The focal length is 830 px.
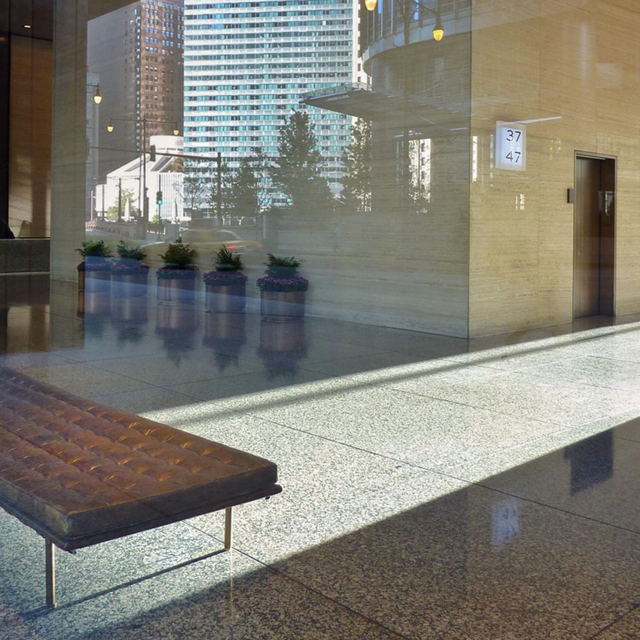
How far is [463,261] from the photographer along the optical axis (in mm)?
9462

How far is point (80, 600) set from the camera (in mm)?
2892

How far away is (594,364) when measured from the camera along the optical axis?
7797 mm

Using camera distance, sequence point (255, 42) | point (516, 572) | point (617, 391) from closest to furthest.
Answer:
1. point (516, 572)
2. point (617, 391)
3. point (255, 42)

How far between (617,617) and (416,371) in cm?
462

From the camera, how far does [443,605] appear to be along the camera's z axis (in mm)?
2852

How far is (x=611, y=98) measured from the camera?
1106 centimetres

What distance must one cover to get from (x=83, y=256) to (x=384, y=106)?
5.78m

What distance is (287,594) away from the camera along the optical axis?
2930 mm

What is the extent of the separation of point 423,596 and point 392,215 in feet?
25.0

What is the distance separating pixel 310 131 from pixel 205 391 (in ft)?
17.8

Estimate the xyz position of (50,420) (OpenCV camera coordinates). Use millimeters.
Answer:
(-1176, 438, 3629)

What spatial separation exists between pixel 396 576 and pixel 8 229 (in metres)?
14.7

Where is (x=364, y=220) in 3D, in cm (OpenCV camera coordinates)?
(56, -125, 1047)

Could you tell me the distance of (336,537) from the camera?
346 cm

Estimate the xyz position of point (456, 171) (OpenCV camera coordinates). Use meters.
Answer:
(1.55, -1.69, 9.50)

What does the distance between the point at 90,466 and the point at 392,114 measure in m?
7.76

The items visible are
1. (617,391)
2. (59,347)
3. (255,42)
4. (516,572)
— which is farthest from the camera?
(255,42)

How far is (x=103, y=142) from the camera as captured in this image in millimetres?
11878

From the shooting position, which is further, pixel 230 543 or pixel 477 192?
pixel 477 192

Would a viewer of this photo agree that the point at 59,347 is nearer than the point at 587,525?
No

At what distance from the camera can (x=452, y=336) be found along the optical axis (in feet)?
31.6

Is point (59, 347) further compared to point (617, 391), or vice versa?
point (59, 347)
